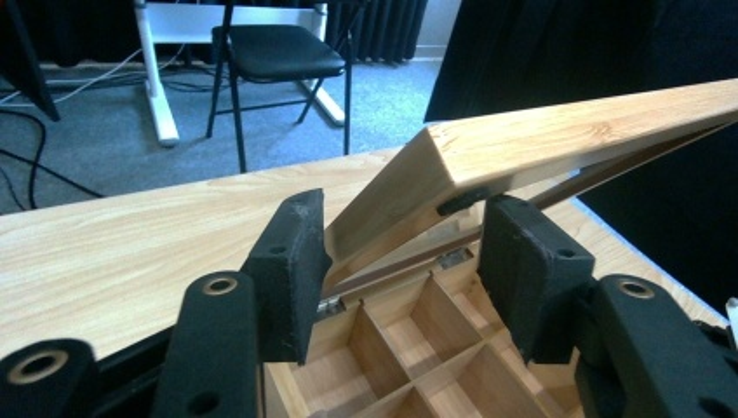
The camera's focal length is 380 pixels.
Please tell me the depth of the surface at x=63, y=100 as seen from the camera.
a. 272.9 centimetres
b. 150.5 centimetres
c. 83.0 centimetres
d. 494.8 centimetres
b
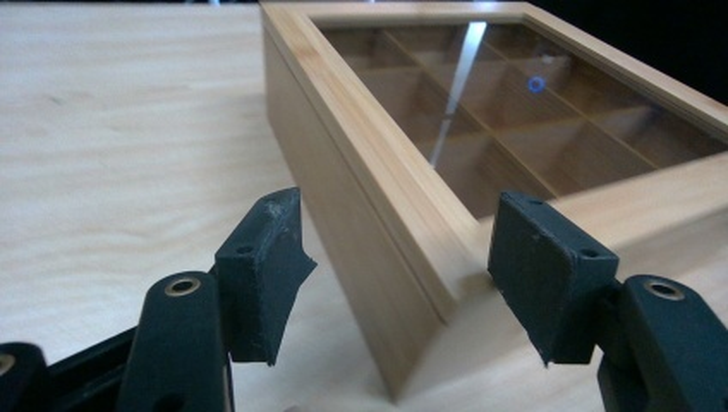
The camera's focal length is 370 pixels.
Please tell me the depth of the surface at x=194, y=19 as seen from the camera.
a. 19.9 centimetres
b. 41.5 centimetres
b
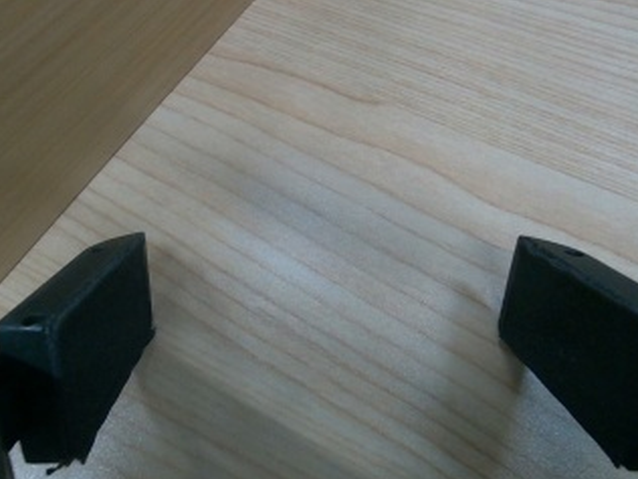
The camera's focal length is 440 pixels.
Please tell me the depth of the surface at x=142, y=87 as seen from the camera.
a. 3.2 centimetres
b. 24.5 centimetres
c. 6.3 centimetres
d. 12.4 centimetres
d
